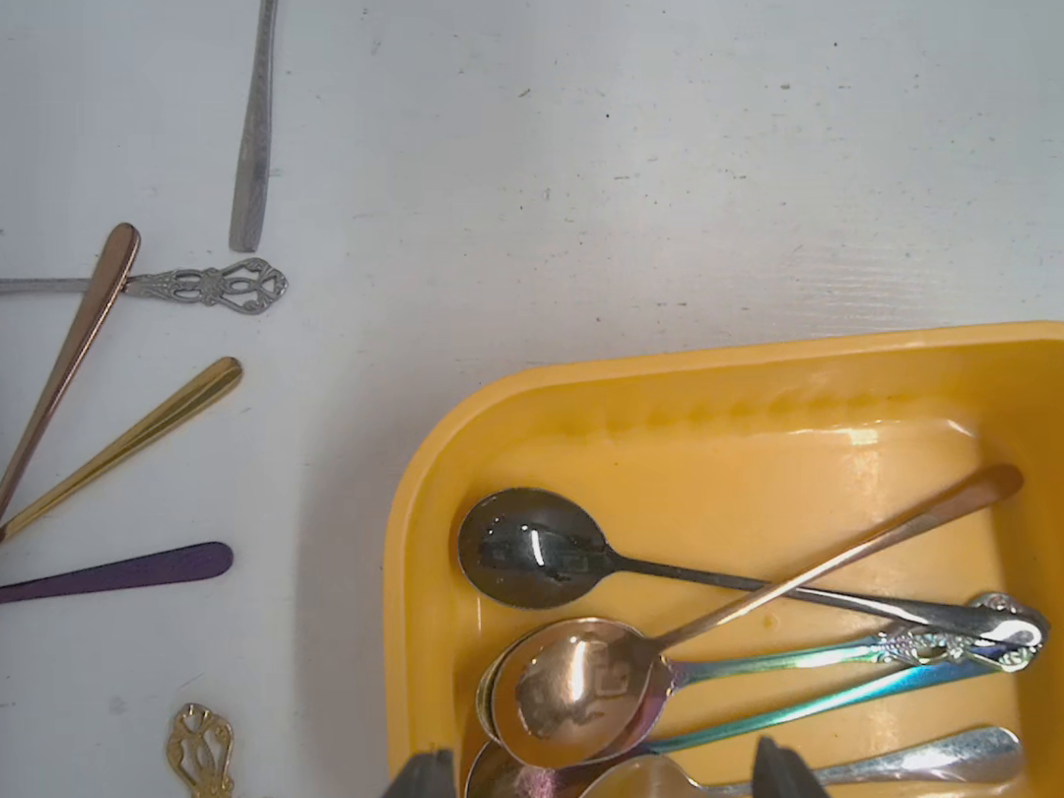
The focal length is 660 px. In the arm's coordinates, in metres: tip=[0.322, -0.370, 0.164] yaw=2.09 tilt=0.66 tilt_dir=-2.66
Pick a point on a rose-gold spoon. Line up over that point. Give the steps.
Rose-gold spoon: at (579, 694)
Where the gripper would land: (552, 628)
Offset right in the picture ~ 0.009 m
Offset up in the picture ~ -0.018 m
Picture right, in the arm's axes = (cos(yaw), sin(yaw)) = (cos(2.09), sin(2.09)) = (-0.496, 0.868)
Picture up, in the arm's axes = (-sin(yaw), cos(yaw)) = (-0.868, -0.496)
Move = offset right * picture right + offset up * picture up = 0.009 * (-0.496, 0.868) + (-0.018) * (-0.868, -0.496) = (0.011, 0.017) m
New position = tip + move = (0.322, -0.370) + (0.011, 0.017) = (0.333, -0.353) m
Length of the move = sqrt(0.011**2 + 0.017**2) = 0.02025 m
Already lined up (within 0.02 m)? 0.02025 >= 0.02, so no
